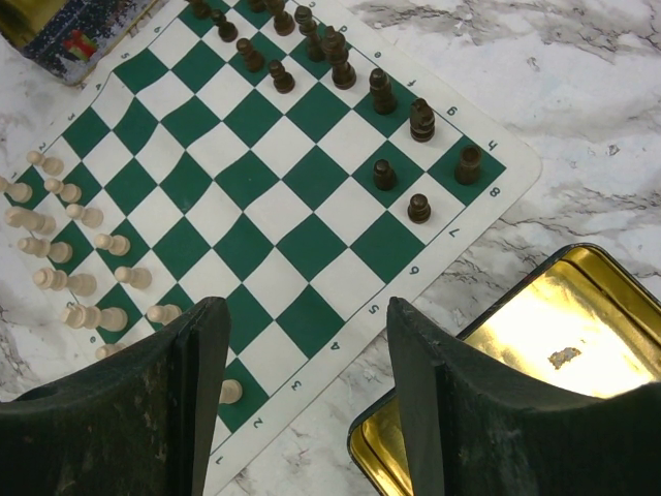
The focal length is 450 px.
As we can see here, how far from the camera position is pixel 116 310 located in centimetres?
33.3

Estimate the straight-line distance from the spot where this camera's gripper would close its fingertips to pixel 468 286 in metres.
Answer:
0.172

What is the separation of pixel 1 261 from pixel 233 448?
0.264 meters

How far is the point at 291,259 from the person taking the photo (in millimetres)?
319

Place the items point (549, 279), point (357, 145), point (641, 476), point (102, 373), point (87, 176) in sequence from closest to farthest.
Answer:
point (641, 476) → point (102, 373) → point (549, 279) → point (357, 145) → point (87, 176)

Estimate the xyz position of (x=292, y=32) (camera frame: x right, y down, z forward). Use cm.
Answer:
(-3.0, -17.3, 35.8)

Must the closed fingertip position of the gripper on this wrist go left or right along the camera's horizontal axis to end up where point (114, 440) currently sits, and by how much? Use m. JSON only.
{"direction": "left", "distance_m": 0.025}

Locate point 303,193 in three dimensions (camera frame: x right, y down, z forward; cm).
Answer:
(-2.0, -3.9, 32.7)

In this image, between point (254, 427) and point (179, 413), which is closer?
point (179, 413)

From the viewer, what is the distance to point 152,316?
0.312 meters

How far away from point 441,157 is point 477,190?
3.4 centimetres

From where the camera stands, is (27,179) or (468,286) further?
(27,179)

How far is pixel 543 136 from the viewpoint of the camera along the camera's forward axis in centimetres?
29.9

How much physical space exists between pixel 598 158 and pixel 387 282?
15.7 cm

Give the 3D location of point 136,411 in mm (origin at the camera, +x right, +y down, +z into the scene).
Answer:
(-33, 28, 76)

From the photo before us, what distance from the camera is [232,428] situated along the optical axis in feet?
0.996

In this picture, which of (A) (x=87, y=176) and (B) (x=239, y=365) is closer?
(B) (x=239, y=365)

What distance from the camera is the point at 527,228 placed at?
29.0 cm

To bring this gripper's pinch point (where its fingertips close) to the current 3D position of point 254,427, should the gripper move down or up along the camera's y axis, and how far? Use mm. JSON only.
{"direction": "down", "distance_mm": 102}

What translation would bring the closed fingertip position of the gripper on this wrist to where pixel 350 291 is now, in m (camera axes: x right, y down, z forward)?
(0.022, 0.010, 0.156)

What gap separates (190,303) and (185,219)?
0.065 meters

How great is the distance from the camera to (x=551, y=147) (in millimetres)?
297

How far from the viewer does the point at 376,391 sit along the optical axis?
29.0 cm

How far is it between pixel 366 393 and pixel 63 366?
0.239 m

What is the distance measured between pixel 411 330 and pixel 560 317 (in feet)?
0.659

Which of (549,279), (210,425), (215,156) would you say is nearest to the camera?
(210,425)

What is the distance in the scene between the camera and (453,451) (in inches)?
2.92
